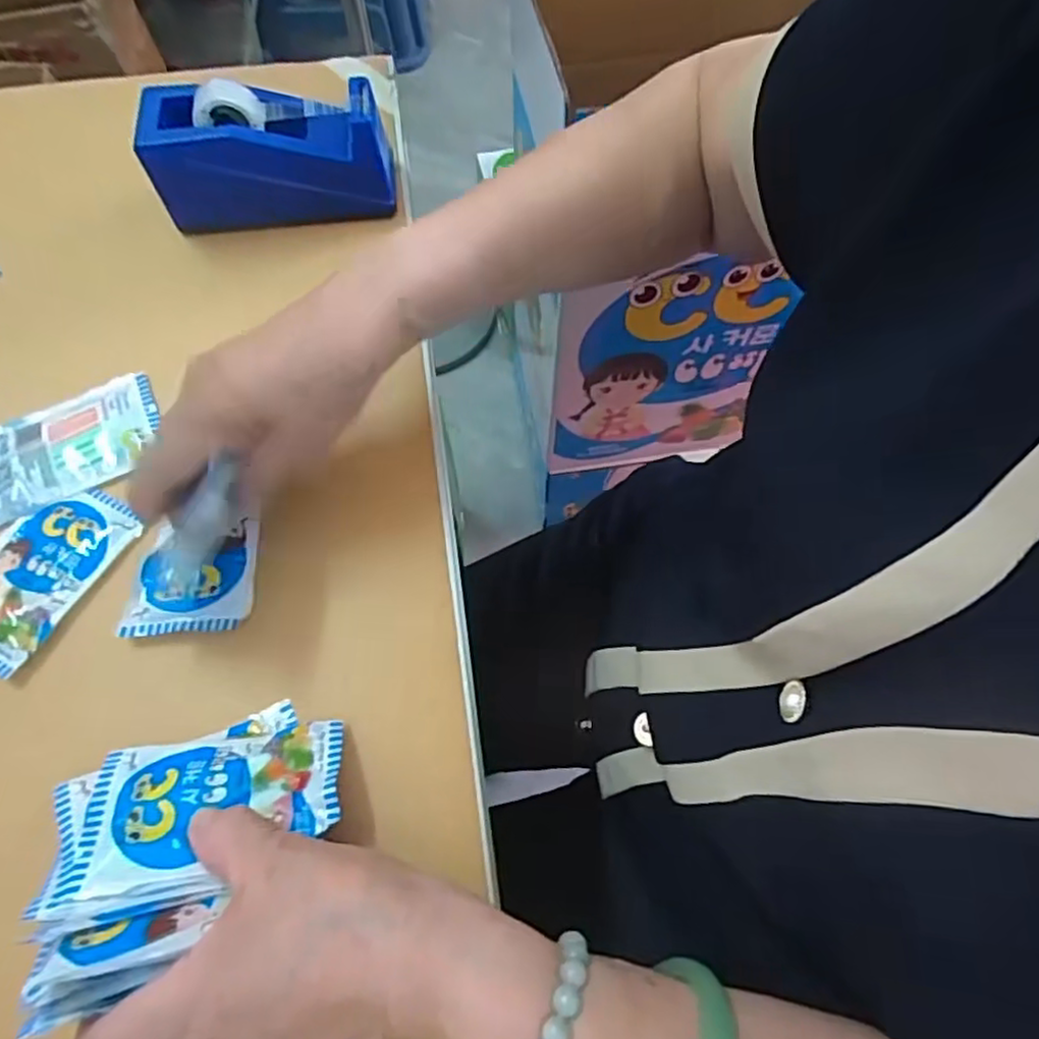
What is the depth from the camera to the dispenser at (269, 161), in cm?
45.3
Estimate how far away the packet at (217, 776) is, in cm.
29.2
